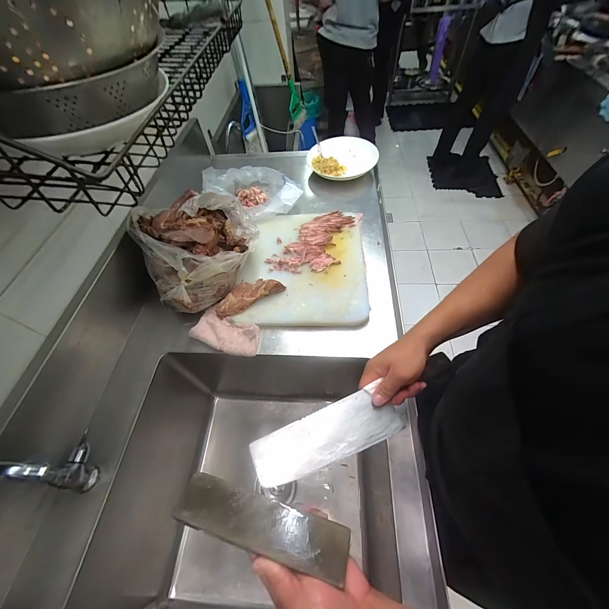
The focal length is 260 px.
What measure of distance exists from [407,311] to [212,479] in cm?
166.9

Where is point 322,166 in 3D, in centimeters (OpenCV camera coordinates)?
(6.6, -49.8, 95.6)

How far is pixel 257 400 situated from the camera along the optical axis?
89.8 centimetres

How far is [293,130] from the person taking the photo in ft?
4.969

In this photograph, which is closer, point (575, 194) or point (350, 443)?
point (575, 194)

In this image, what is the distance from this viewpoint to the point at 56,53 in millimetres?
239

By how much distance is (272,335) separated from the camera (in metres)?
0.640

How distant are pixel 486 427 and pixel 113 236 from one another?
2.225 ft

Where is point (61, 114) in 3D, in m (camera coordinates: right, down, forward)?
(-0.260, -0.204, 0.283)

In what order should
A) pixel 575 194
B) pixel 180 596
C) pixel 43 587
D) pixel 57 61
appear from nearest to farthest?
pixel 575 194, pixel 57 61, pixel 43 587, pixel 180 596

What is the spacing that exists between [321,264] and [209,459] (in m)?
0.695

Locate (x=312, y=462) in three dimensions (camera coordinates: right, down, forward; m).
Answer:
(0.011, 0.201, 0.336)

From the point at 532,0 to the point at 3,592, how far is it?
279.7 centimetres

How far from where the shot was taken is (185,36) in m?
0.574

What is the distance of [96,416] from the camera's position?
54.3cm

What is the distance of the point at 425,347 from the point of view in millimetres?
388

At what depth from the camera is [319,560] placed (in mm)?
275

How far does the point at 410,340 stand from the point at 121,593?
2.920 ft

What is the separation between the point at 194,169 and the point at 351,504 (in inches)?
48.24

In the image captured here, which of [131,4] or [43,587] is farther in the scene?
[43,587]

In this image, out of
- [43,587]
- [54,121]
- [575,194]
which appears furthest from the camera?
[43,587]

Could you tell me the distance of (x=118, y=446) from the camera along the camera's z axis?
0.552m

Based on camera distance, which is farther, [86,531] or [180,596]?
[180,596]
